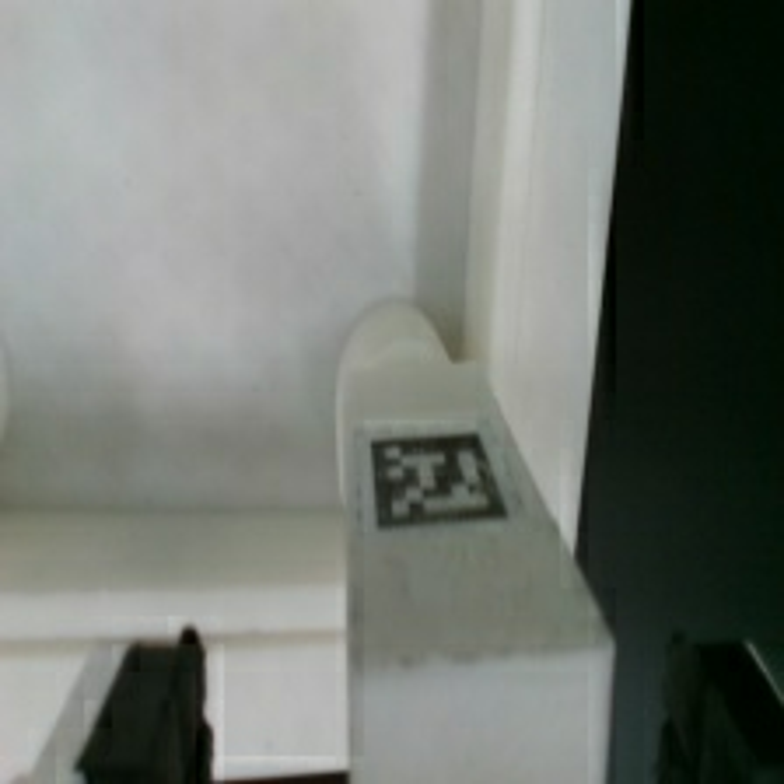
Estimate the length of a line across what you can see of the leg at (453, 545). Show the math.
Physical size ≈ 3.0 cm
Opposite edges: (348, 549), (561, 541)
Size in pixels = √((561 - 348)² + (549 - 541)²) = 213 px
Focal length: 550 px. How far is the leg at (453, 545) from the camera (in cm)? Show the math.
Distance = focal length × physical size / size in pixels = 550 × 3.0 / 213 = 7.7 cm
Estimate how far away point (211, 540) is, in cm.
14.4
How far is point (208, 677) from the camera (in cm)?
13.1
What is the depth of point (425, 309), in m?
0.154
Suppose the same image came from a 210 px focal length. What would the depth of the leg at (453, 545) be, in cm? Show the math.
Distance = focal length × physical size / size in pixels = 210 × 3.0 / 213 = 3.0 cm
